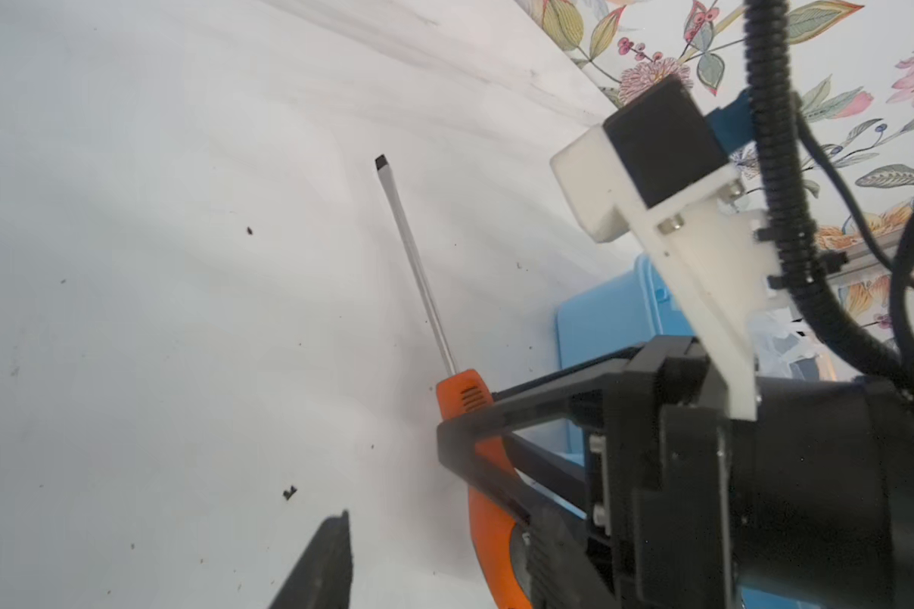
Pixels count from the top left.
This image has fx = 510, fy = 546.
Operator: What is the fingertip distance to the orange-handled screwdriver in cm? Tell me briefly.
Robot: approx 11.0 centimetres
